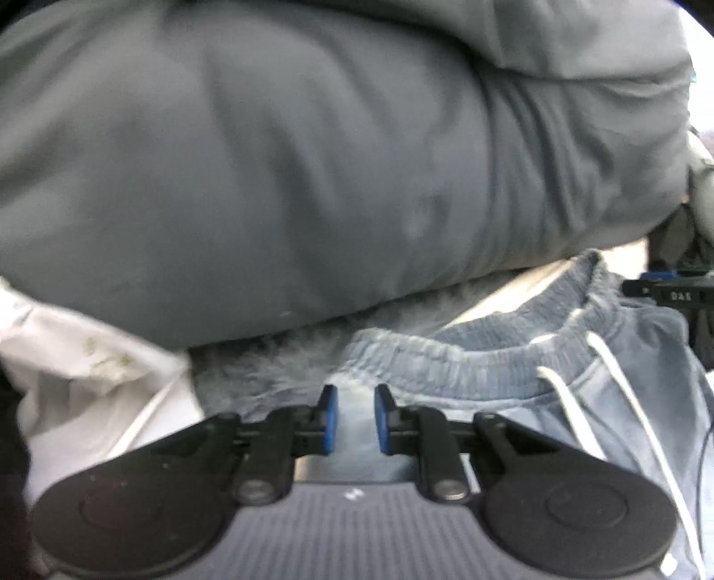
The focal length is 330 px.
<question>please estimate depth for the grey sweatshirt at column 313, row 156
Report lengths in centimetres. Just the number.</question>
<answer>13.6</answer>
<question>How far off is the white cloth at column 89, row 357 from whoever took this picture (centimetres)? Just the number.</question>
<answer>11.5</answer>
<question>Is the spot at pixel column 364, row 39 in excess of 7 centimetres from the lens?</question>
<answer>Yes.</answer>
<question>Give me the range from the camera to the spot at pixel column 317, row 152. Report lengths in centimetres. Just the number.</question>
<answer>13.6</answer>
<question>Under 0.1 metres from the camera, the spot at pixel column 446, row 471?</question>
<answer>Yes.</answer>
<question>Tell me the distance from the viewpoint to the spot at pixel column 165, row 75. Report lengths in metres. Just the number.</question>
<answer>0.095</answer>
